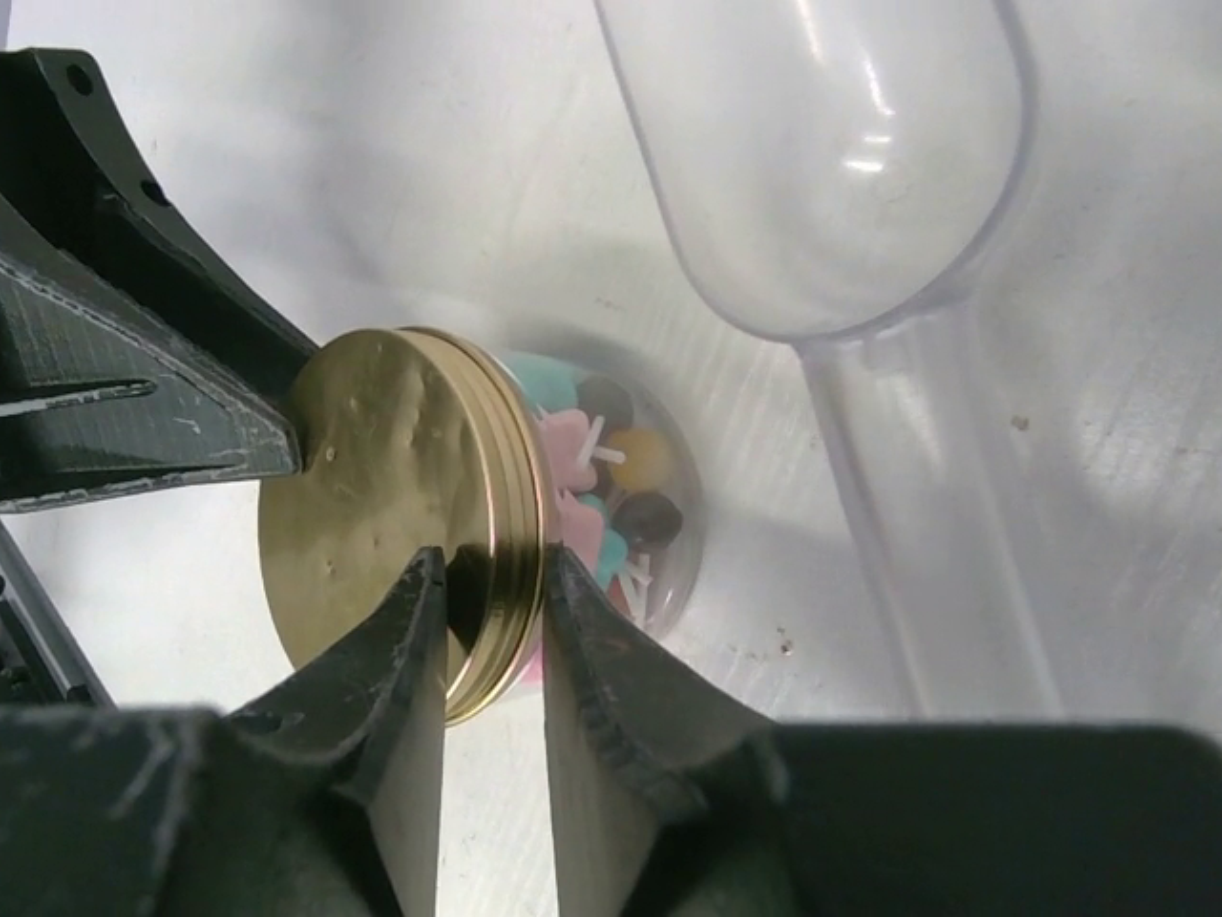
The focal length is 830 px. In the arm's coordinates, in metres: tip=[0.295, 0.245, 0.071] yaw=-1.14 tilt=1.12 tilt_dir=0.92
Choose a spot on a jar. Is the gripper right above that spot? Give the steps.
Jar: at (491, 457)
Spot straight below the gripper: (501, 564)
Error right in the image ≈ 0.000 m
Error up in the image ≈ 0.019 m
Image right, in the arm's axes = (cos(yaw), sin(yaw)) = (cos(-1.14), sin(-1.14)) = (0.418, -0.909)
Image up, in the arm's axes = (-sin(yaw), cos(yaw)) = (0.909, 0.418)
Move = error right × image right + error up × image up = 0.000 × (0.418, -0.909) + 0.019 × (0.909, 0.418) = (0.017, 0.008) m
New position = tip + move = (0.295, 0.245) + (0.017, 0.008) = (0.312, 0.253) m
Length of the move = √(0.017² + 0.008²) = 0.019 m
Lined up (within 0.02 m)? 0.019 < 0.02, so yes
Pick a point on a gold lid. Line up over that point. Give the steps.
Gold lid: at (424, 467)
Spot straight below the gripper: (501, 564)
Error right in the image ≈ -0.016 m
Error up in the image ≈ 0.017 m
Image right, in the arm's axes = (cos(yaw), sin(yaw)) = (cos(-1.14), sin(-1.14)) = (0.418, -0.909)
Image up, in the arm's axes = (-sin(yaw), cos(yaw)) = (0.909, 0.418)
Move = error right × image right + error up × image up = -0.016 × (0.418, -0.909) + 0.017 × (0.909, 0.418) = (0.009, 0.022) m
New position = tip + move = (0.295, 0.245) + (0.009, 0.022) = (0.304, 0.267) m
Length of the move = √(0.009² + 0.022²) = 0.024 m
Lined up to begin with (within 0.02 m)? 0.024 ≥ 0.02, so no
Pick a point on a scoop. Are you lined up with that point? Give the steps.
Scoop: at (835, 113)
Spot straight below the gripper: (501, 564)
Error right in the image ≈ 0.038 m
Error up in the image ≈ 0.090 m
Image right, in the arm's axes = (cos(yaw), sin(yaw)) = (cos(-1.14), sin(-1.14)) = (0.418, -0.909)
Image up, in the arm's axes = (-sin(yaw), cos(yaw)) = (0.909, 0.418)
Move = error right × image right + error up × image up = 0.038 × (0.418, -0.909) + 0.090 × (0.909, 0.418) = (0.098, 0.003) m
New position = tip + move = (0.295, 0.245) + (0.098, 0.003) = (0.393, 0.248) m
Length of the move = √(0.098² + 0.003²) = 0.098 m
Lined up (within 0.02 m)? 0.098 ≥ 0.02, so no
